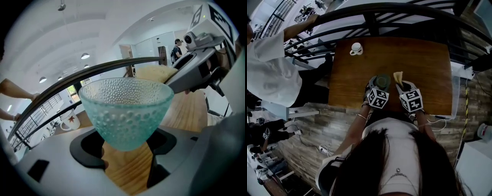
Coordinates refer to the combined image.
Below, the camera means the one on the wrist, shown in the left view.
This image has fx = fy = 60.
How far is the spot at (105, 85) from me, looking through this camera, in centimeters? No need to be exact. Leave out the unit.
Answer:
12
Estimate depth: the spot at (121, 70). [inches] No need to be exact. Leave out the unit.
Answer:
90
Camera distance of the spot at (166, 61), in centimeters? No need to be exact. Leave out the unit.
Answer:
113
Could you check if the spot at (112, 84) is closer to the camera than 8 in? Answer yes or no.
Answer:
yes
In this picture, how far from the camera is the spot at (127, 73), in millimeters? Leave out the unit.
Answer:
2456
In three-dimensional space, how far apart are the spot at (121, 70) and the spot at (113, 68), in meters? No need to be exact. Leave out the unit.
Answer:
1.94
